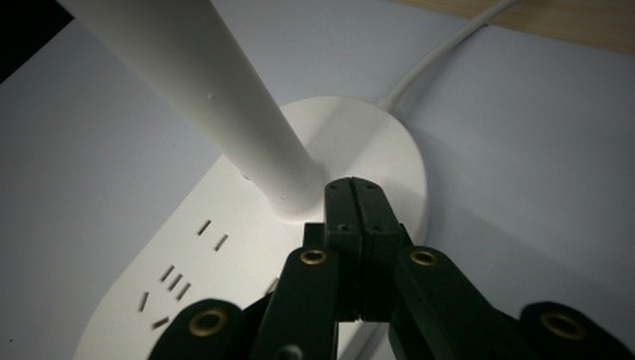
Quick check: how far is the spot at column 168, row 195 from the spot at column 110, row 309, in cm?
7.6 cm
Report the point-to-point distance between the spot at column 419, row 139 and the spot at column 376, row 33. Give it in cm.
8.5 cm
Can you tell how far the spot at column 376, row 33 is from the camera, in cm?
20.6 cm
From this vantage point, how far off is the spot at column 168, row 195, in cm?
20.0 cm
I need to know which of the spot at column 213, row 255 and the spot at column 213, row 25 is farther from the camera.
the spot at column 213, row 255
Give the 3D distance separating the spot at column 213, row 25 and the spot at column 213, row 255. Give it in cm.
9.5 cm
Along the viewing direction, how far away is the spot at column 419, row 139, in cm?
16.4 cm
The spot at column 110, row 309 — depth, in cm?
14.0 cm
